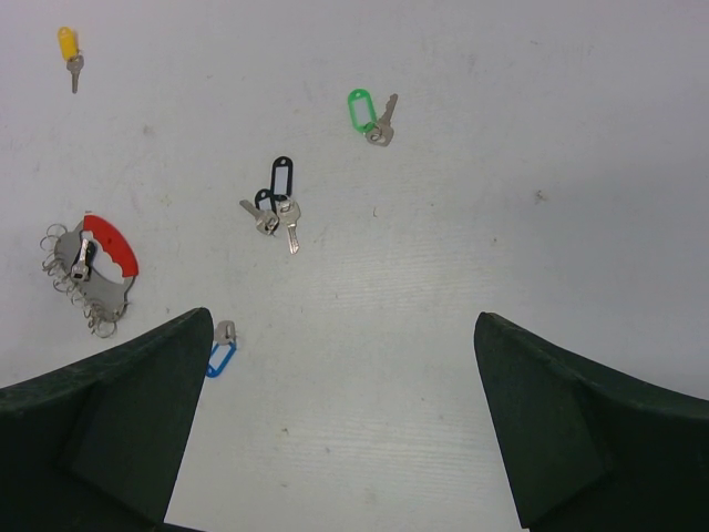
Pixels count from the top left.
how far ahead of the gripper tips is the green-tagged key along its axis
Answer:
305 millimetres
The gripper needs to line up with the green-tagged key; what side-to-side move does that take?
Answer:
13 millimetres to the right
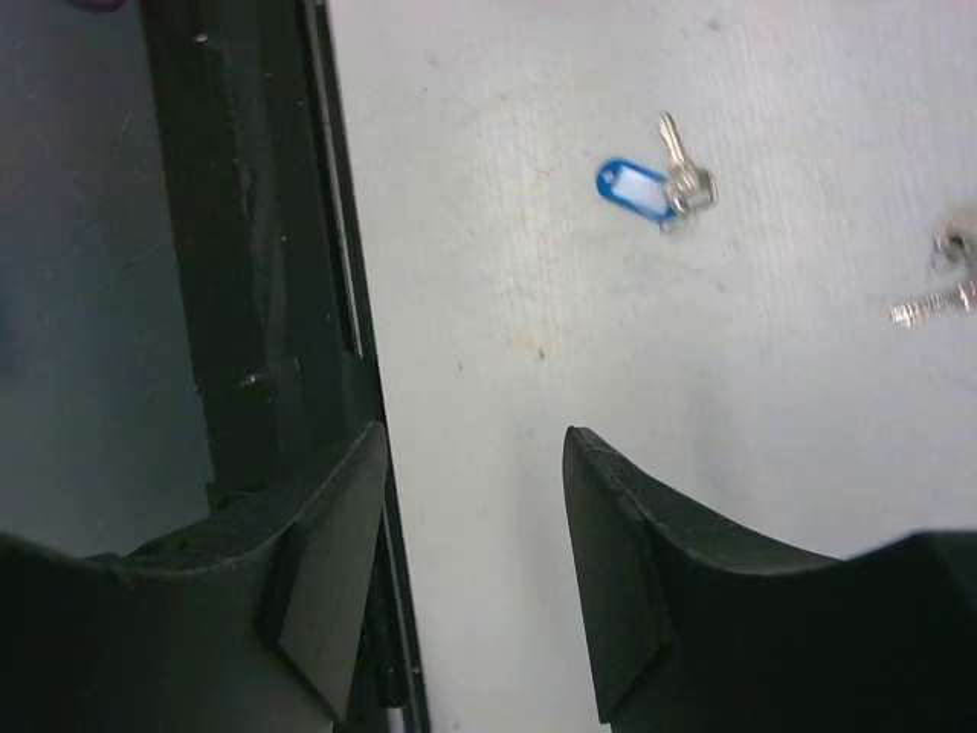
how far ahead of the gripper tips is the blue tag along its axis
Answer:
192 millimetres
The gripper needs to line up with the blue tag; what side-to-side move does that take?
Answer:
80 millimetres to the right
